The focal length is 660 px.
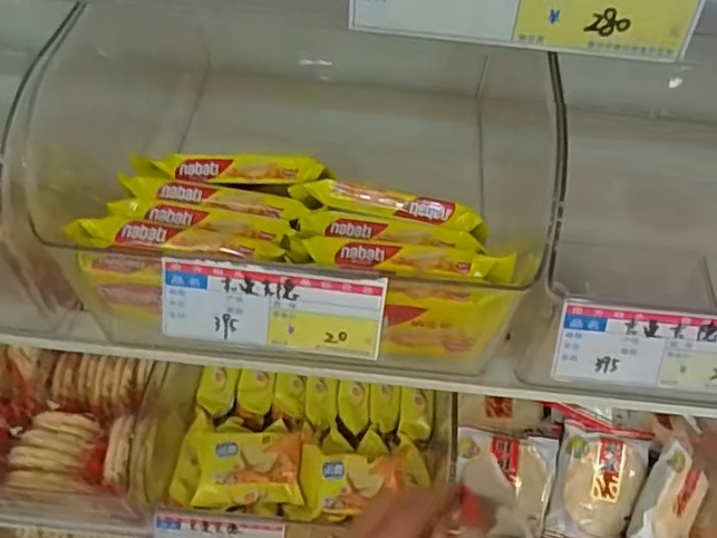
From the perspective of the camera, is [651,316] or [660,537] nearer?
[651,316]

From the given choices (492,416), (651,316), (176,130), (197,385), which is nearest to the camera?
(651,316)

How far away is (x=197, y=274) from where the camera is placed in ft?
1.022

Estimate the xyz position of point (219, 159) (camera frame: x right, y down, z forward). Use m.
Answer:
(-0.083, -0.065, 0.395)

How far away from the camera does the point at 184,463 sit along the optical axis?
596 millimetres

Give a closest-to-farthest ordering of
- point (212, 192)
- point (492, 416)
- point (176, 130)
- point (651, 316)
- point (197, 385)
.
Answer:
1. point (651, 316)
2. point (212, 192)
3. point (176, 130)
4. point (492, 416)
5. point (197, 385)

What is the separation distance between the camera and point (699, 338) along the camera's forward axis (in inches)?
12.00

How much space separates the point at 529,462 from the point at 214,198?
1.133 ft

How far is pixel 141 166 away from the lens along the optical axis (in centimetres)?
39.5

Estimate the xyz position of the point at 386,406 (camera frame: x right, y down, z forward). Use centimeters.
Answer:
(2.7, 13.4, 64.2)

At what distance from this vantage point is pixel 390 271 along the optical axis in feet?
1.101

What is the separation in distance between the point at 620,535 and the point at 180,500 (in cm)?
36.9

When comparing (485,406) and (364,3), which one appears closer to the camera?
(364,3)

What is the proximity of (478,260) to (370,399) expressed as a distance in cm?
34.0

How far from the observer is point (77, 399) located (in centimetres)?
62.3

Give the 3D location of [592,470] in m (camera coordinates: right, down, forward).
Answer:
(0.195, 0.167, 0.539)

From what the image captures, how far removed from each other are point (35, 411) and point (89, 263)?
34.6 centimetres

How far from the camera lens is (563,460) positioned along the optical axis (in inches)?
21.22

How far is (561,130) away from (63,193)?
10.66 inches

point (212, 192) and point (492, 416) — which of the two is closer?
point (212, 192)

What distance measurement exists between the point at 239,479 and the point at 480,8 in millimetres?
458

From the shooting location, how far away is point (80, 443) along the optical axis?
59.6 centimetres

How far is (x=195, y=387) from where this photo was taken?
0.647 m
